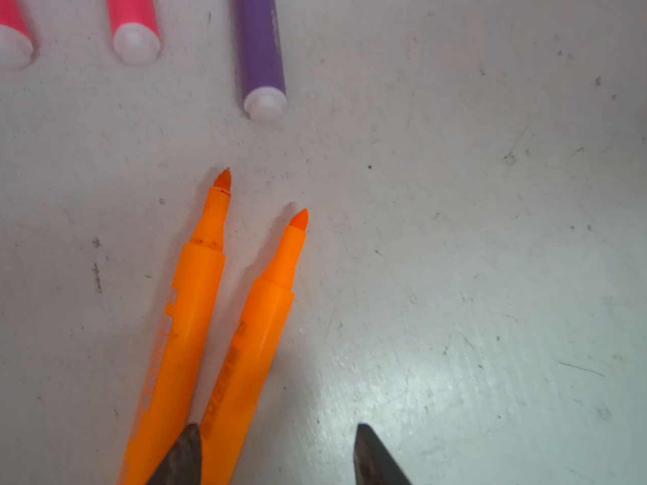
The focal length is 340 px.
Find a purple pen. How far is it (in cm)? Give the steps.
Position in the image: (258, 34)
Endpoints: (236, 39), (278, 35)
Apparent size = √((278 − 236)² + (39 − 35)²) = 42 px
Physical size ≈ 1.5 cm
Depth = focal length × physical size ÷ apparent size = 340 × 1.5 ÷ 42 = 12.1 cm
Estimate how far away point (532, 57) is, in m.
0.144
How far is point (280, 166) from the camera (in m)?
0.126
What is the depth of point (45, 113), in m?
0.117
